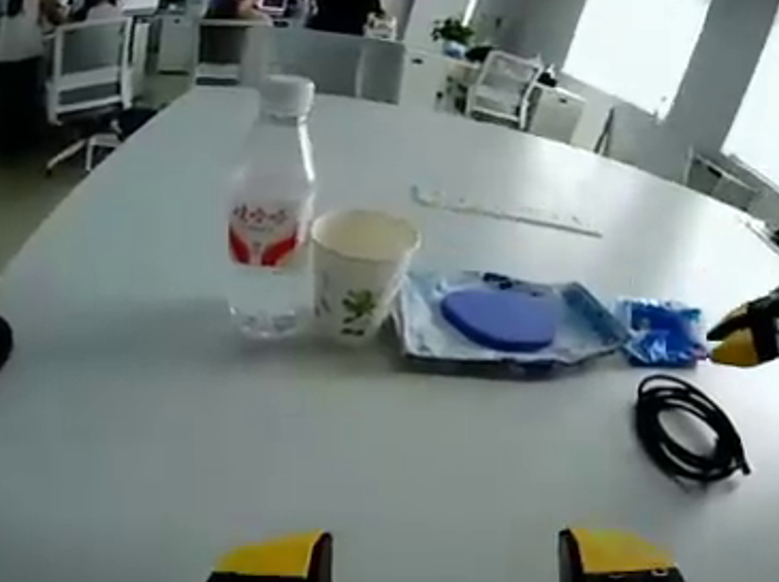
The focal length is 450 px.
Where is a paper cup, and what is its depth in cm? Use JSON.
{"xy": [363, 246], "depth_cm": 29.4}
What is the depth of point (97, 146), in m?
1.932
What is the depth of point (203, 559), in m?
0.174
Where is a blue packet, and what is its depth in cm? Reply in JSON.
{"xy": [669, 335], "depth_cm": 44.1}
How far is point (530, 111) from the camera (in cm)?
315.8
